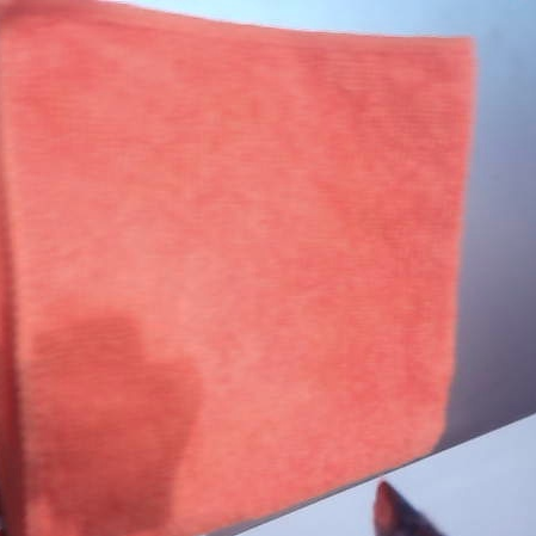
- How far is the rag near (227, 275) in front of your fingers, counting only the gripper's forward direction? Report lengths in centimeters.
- Approx. 7.9 cm.
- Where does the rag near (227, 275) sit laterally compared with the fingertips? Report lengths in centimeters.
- Right 1.3 cm.
